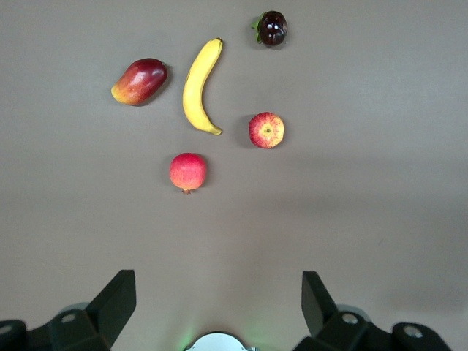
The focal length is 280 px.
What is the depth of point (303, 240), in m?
0.677
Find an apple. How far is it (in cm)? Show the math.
Position in the image: (265, 126)
Edge pixels: (266, 112), (266, 148)
Span in the image = 148 - 112 = 36 px
Real span: about 7.1 cm
Depth = focal length * real span / span in the image = 280 * 7.1 / 36 = 55.2 cm
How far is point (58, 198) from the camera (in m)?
0.658
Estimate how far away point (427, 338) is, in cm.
9.2
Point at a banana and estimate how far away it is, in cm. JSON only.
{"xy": [202, 66], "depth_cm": 56.2}
